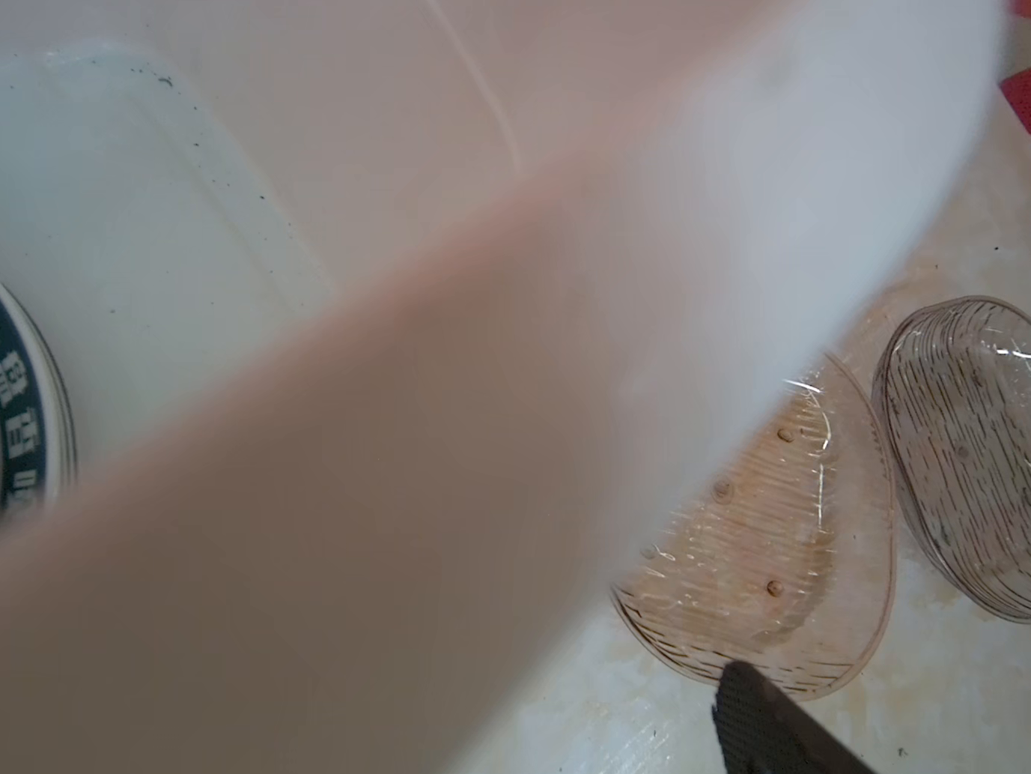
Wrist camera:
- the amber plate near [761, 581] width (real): 10.4 cm
